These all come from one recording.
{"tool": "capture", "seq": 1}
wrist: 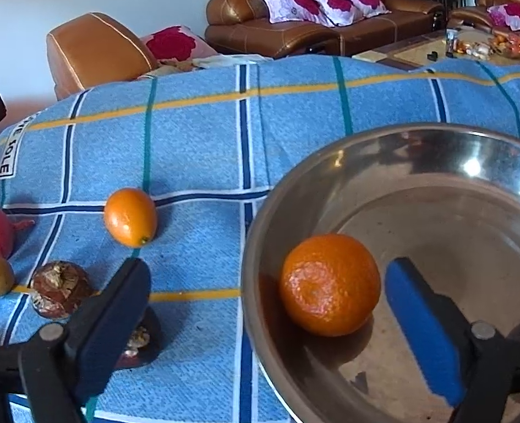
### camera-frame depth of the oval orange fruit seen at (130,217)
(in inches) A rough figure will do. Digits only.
8

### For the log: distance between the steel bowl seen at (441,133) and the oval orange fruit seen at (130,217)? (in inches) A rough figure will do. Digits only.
9

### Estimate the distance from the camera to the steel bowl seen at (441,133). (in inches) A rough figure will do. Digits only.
8

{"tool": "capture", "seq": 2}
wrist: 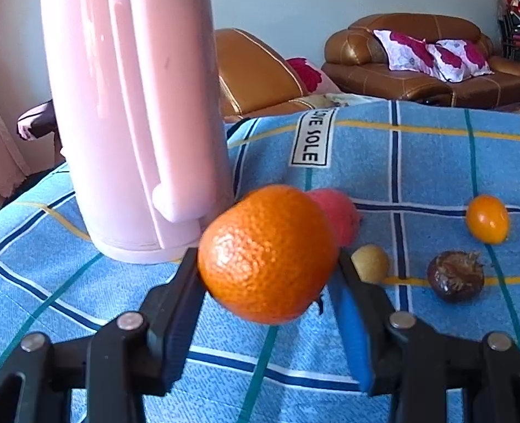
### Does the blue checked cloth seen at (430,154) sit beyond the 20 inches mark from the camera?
No.

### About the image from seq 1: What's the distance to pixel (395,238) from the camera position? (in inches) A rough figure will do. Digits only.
8

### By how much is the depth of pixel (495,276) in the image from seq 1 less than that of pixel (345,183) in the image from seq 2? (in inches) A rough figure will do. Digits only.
5

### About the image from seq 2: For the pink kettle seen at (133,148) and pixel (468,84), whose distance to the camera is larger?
pixel (468,84)

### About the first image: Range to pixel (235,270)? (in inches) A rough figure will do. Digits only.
8

